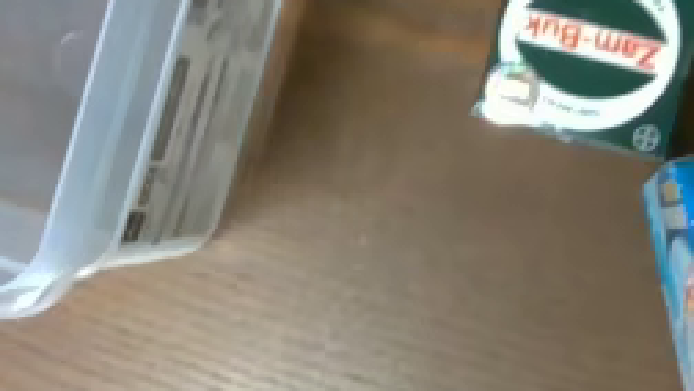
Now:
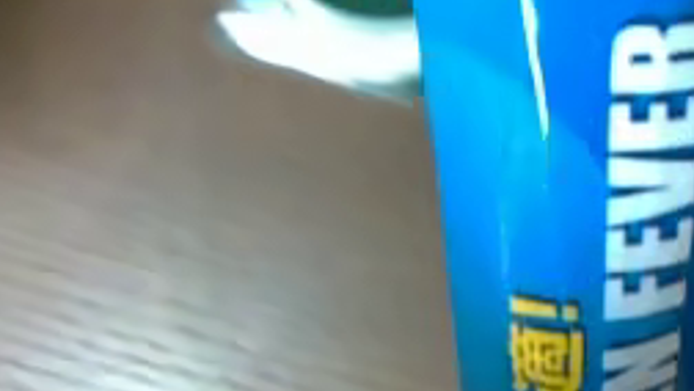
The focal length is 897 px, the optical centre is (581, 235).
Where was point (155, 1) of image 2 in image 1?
[423, 85]
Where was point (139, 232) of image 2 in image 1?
[407, 250]
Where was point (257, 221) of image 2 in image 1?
[492, 241]
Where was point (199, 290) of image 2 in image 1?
[450, 292]
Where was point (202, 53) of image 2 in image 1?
[455, 121]
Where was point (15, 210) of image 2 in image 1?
[321, 236]
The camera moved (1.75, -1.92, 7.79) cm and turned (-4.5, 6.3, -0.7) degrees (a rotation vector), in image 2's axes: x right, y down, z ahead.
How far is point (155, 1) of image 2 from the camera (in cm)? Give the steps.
Same point in image 1: (423, 85)
Lens distortion: small
With the camera's turn undone = (423, 85) rotated by (4.5, -6.3, 0.7) degrees = (318, 4)
Shift in x = 318 - 155 = 163 px
Pixels from centre = 318 - 581 = -263 px
Depth = (focal length * move right - pixels from centre * move ahead) / shift = (897 * 1.75 - (-263) * 7.79) / 163 = (1569.75 - (-2048.77)) / 163 = 3618.52 / 163 = 22.2 cm
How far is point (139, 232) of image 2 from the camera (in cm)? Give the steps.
Same point in image 1: (407, 250)
Lens distortion: small
With the camera's turn undone = (407, 250) rotated by (4.5, -6.3, 0.7) degrees = (302, 176)
Shift in x = 302 - 139 = 163 px
Pixels from centre = 302 - 581 = -279 px
Depth = (focal length * move right - pixels from centre * move ahead) / shift = (897 * 1.75 - (-279) * 7.79) / 163 = (1569.75 - (-2173.41)) / 163 = 3743.16 / 163 = 23.0 cm
